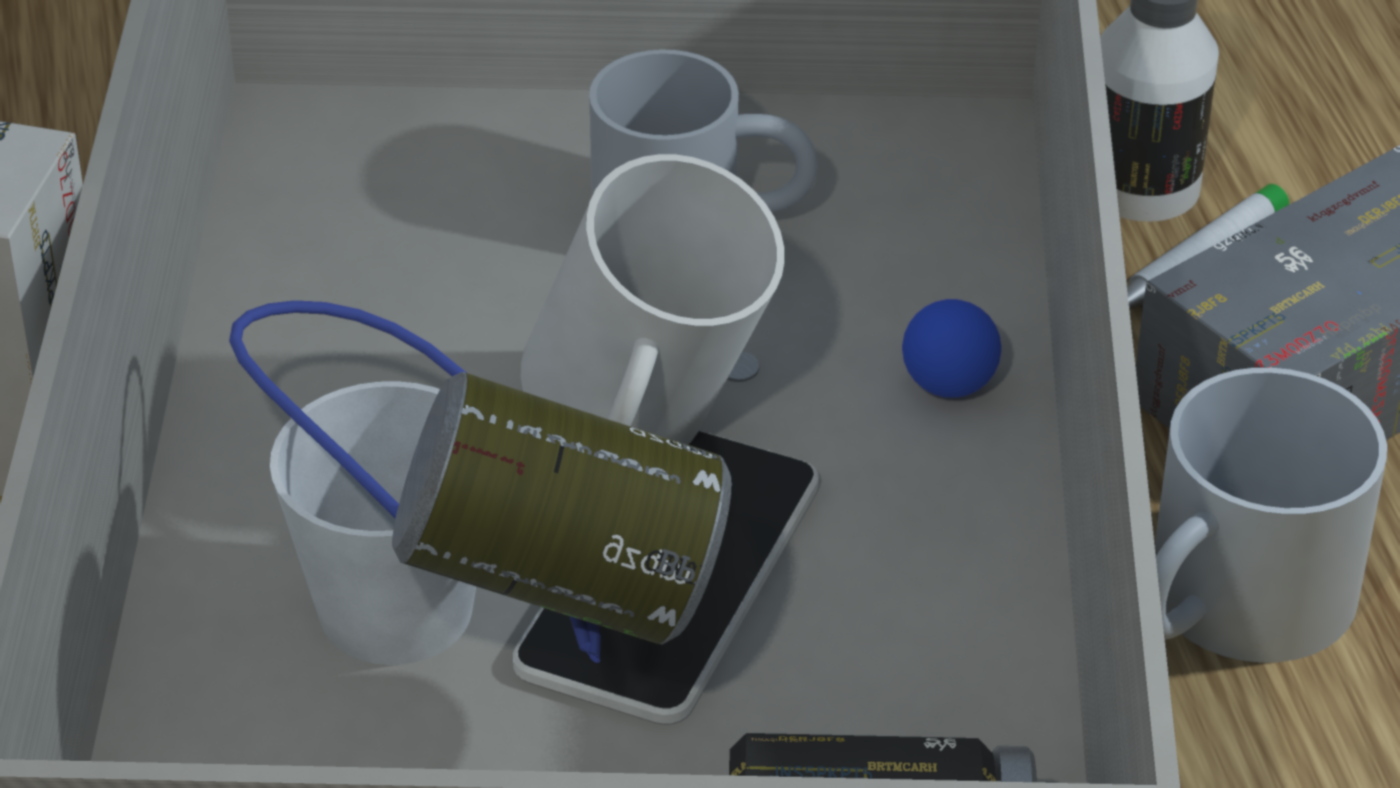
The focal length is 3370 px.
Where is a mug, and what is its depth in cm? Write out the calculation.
Pixel: (675, 266)
Opposite edges: (566, 254), (749, 335)
Size in pixels = √((749 - 566)² + (335 - 254)²) = 200 px
Real size ≈ 8.0 cm
Distance from the camera = focal length × real size / size in pixels = 3370 × 8.0 / 200 = 134.8 cm
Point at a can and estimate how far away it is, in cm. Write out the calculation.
Pixel: (562, 509)
Opposite edges: (412, 461), (715, 559)
Size in pixels = √((715 - 412)² + (559 - 461)²) = 318 px
Real size ≈ 11.9 cm
Distance from the camera = focal length × real size / size in pixels = 3370 × 11.9 / 318 = 126.1 cm
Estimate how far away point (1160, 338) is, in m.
1.430
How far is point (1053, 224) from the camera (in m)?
1.493
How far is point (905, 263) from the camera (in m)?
1.531
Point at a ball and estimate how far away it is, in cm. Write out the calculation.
Pixel: (951, 348)
Opposite edges: (902, 348), (1001, 348)
Size in pixels = 1001 - 902 = 99 px
Real size ≈ 4.2 cm
Distance from the camera = focal length × real size / size in pixels = 3370 × 4.2 / 99 = 143.0 cm
